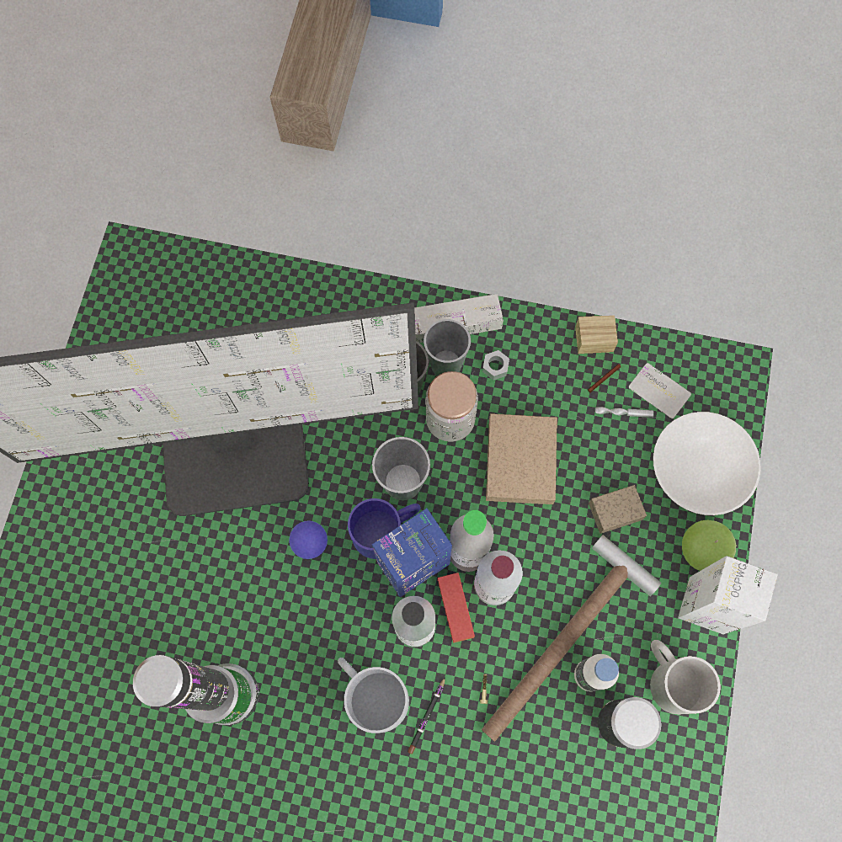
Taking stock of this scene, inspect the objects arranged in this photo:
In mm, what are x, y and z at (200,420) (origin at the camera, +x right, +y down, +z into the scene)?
(-301, -1, 1350)

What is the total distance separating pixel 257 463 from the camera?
1.53 meters

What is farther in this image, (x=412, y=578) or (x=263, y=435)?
(x=263, y=435)

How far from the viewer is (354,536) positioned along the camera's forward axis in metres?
1.50

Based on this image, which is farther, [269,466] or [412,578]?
[269,466]

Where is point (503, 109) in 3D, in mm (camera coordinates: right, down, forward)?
(227, -853, 2708)

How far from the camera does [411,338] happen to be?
1176mm

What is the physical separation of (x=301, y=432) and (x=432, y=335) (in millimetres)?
255

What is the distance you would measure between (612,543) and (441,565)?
0.26m

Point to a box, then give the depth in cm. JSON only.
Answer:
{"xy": [413, 552], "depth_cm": 133.3}

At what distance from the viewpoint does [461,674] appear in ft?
4.75

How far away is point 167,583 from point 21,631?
22.4 centimetres

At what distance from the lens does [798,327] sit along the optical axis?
2.51 m

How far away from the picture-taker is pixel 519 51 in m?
2.76

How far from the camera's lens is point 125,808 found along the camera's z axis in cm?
139.7

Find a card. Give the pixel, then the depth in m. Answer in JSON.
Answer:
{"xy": [659, 391], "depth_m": 1.574}

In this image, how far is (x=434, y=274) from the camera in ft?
8.41

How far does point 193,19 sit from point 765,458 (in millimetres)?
1971

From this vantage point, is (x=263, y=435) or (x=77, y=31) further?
(x=77, y=31)
